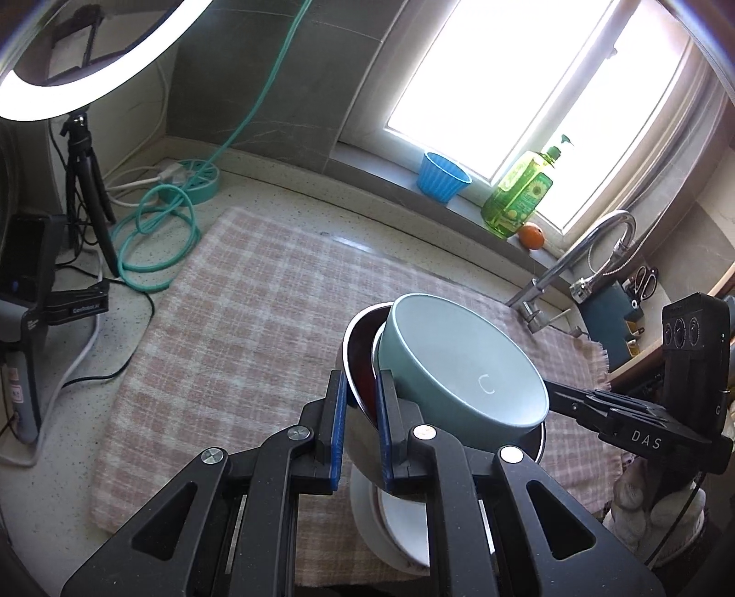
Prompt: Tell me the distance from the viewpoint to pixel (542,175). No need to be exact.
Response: 18 inches

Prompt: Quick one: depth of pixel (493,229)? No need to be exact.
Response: 23 inches

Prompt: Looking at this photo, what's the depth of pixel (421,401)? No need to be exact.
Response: 4 inches

